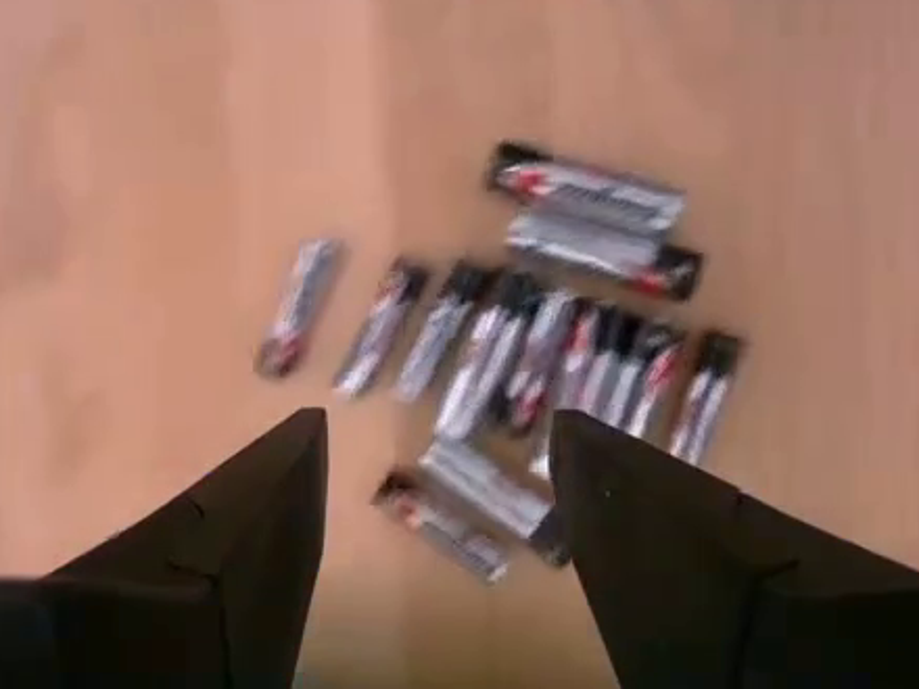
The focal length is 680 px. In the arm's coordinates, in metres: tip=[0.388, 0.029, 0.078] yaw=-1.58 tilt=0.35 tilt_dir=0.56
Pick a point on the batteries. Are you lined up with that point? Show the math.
Batteries: pixel (529, 360)
Spot straight below the gripper: (484, 377)
Gap right in the image ≈ 0.012 m
Gap up in the image ≈ 0.005 m
Image right, in the arm's axes = (cos(yaw), sin(yaw)) = (cos(-1.58), sin(-1.58)) = (-0.009, -1.000)
Image up, in the arm's axes = (-sin(yaw), cos(yaw)) = (1.000, -0.009)
Move = gap right × image right + gap up × image up = 0.012 × (-0.009, -1.000) + 0.005 × (1.000, -0.009) = (0.005, -0.012) m
New position = tip + move = (0.388, 0.029) + (0.005, -0.012) = (0.393, 0.017) m
Distance to move = √(0.005² + (-0.012)²) = 0.013 m
Lined up (within 0.02 m)? 0.013 < 0.02, so yes
